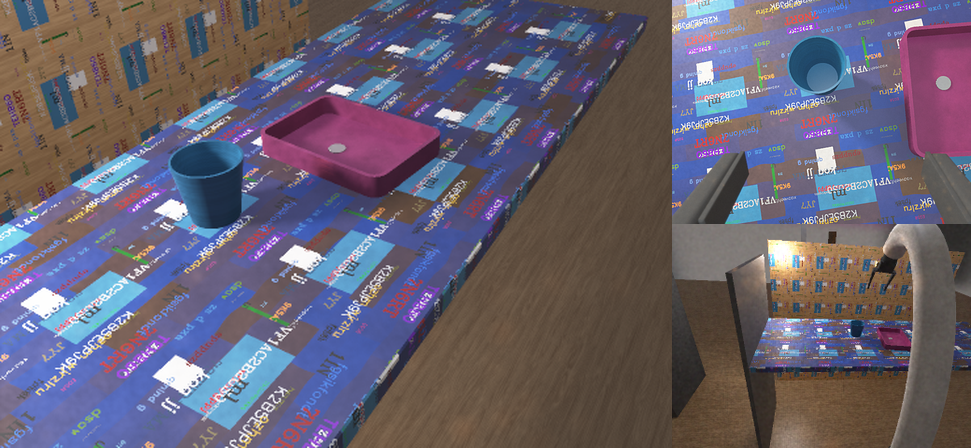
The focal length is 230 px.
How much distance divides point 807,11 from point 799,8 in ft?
0.055

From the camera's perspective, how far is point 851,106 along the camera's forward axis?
40.0 centimetres

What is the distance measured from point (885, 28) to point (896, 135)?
7.44 inches

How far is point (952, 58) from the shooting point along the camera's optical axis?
0.387m

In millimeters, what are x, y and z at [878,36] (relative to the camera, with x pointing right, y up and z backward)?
(100, 133, -410)

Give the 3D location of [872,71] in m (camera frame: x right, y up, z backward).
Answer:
(0.088, 0.071, -0.403)

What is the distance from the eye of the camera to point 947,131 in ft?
1.226

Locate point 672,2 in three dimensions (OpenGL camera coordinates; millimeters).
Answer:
(-287, 212, -464)

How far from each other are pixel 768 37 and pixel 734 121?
164 mm

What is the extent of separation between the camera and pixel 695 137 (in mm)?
424

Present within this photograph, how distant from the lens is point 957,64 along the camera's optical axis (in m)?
0.385

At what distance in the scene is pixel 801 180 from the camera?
39.3cm

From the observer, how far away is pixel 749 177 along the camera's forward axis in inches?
15.90

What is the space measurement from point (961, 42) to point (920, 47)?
6.8 cm

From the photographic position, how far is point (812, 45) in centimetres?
35.7

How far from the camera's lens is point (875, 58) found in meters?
0.405
